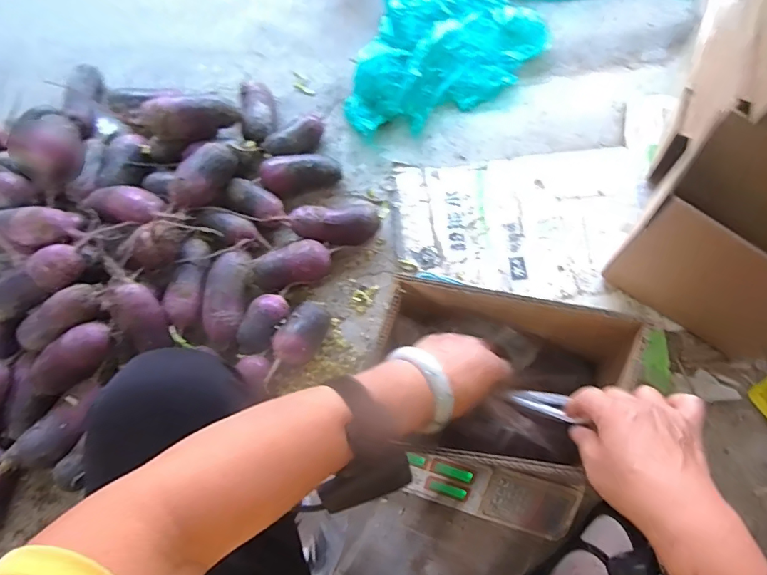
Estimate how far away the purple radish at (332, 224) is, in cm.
79.5
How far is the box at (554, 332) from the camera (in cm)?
46.7
